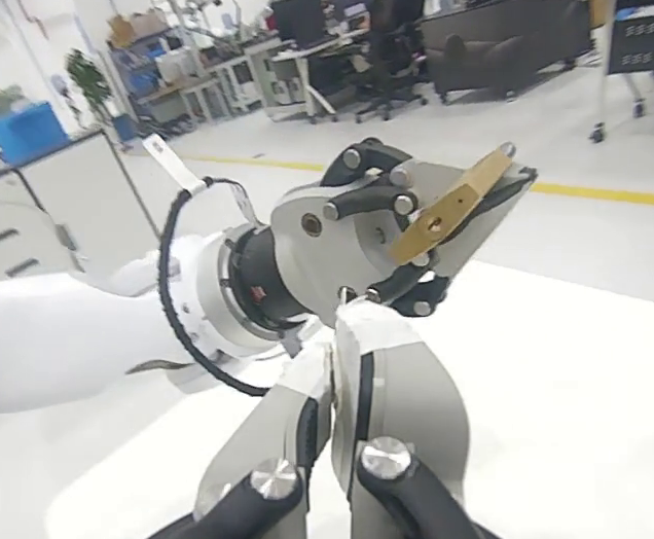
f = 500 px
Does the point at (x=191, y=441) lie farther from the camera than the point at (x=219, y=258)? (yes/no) Yes.
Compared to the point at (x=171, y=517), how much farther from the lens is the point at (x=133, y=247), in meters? 2.117
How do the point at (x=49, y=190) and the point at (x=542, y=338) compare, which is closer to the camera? point at (x=542, y=338)
